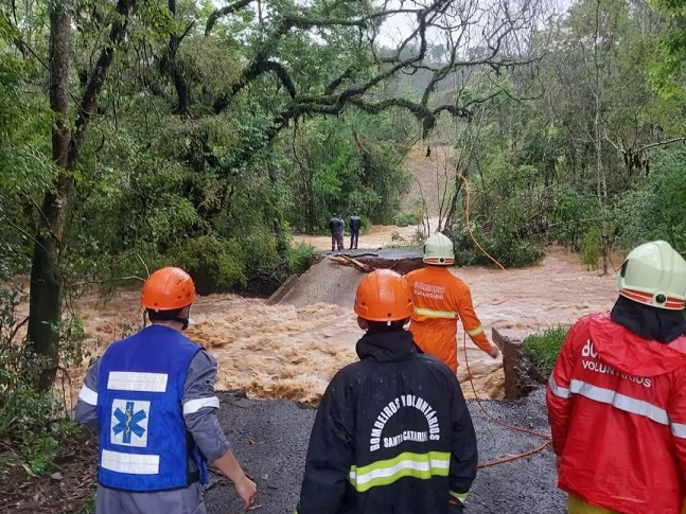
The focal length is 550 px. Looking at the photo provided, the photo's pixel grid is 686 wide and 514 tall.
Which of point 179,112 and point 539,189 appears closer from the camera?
point 179,112

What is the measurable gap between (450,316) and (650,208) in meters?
9.15

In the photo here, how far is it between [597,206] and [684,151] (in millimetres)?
6826

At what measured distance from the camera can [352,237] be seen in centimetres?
2132

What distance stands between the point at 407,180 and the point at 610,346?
34.0m

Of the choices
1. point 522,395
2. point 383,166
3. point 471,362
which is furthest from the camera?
point 383,166

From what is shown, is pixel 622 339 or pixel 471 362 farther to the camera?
pixel 471 362

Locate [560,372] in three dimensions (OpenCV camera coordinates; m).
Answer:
(0.95, 0.51, 2.39)

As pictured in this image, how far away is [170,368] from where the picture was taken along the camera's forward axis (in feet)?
7.78

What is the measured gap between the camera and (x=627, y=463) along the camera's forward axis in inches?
86.4

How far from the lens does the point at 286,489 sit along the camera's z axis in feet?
13.7

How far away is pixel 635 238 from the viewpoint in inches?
478

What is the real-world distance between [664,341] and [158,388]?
6.75ft

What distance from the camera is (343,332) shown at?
38.2 ft

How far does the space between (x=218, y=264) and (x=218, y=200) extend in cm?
166

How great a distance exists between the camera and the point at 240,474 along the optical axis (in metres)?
2.45

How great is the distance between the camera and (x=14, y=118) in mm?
5388

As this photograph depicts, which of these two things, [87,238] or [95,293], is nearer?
[87,238]

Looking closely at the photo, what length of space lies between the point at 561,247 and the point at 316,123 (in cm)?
1551

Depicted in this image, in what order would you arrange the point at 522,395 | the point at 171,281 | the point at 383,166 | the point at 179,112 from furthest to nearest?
the point at 383,166
the point at 179,112
the point at 522,395
the point at 171,281

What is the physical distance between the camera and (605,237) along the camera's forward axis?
16.2 metres

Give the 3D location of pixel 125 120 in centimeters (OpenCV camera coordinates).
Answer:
(-341, -215, 875)

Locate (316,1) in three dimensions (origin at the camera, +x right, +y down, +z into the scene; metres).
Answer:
(-0.74, -7.20, 15.40)
